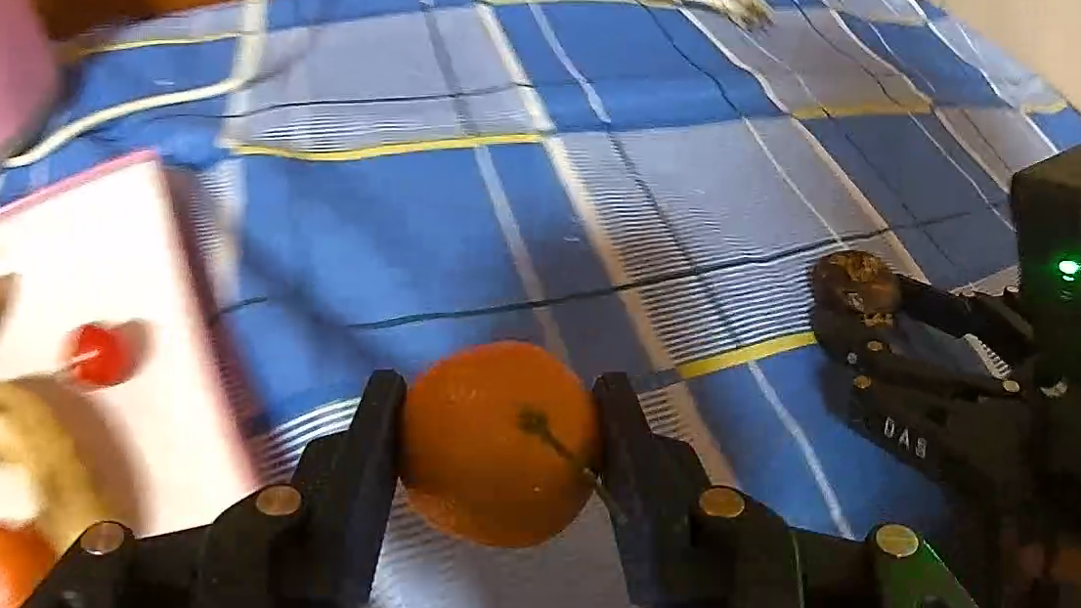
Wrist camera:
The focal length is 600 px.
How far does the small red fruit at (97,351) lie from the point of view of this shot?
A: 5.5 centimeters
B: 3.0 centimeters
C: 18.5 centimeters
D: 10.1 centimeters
C
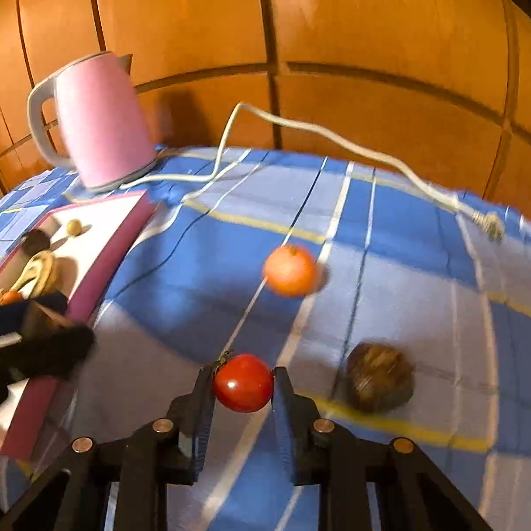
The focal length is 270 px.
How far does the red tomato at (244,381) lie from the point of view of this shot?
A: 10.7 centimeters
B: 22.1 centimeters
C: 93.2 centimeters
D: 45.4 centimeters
A
